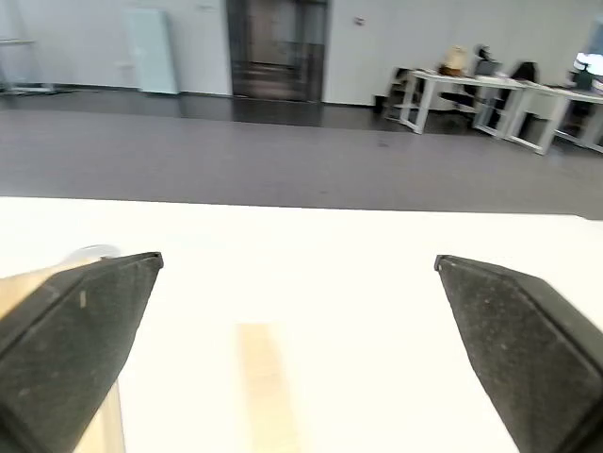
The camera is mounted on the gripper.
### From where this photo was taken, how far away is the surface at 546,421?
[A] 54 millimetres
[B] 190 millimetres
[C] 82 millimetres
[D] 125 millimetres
A

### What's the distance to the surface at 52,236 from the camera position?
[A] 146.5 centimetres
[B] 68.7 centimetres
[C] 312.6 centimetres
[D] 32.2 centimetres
D

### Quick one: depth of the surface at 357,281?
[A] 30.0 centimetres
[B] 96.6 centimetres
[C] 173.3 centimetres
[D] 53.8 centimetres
A

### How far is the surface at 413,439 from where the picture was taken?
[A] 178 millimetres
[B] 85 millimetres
A

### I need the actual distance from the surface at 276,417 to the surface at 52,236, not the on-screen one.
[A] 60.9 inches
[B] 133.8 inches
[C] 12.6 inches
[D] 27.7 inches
C

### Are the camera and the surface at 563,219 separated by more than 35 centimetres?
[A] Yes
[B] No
A

